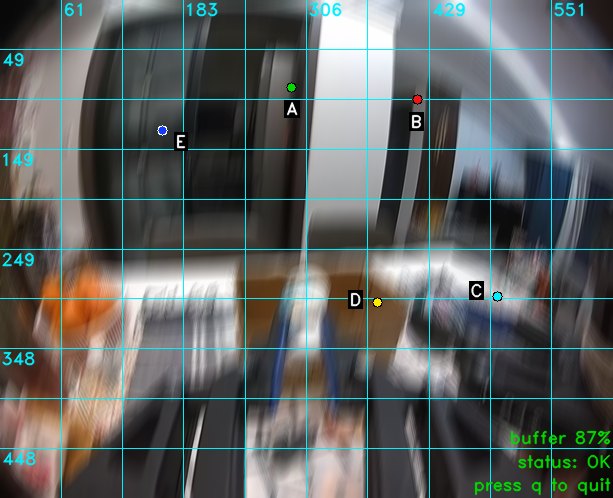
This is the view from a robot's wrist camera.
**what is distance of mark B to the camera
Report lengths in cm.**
224 cm.

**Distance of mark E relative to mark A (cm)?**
92 cm.

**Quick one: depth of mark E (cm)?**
112 cm.

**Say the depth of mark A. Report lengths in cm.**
133 cm.

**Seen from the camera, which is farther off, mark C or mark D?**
Mark C.

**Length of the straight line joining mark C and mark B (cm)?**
284 cm.

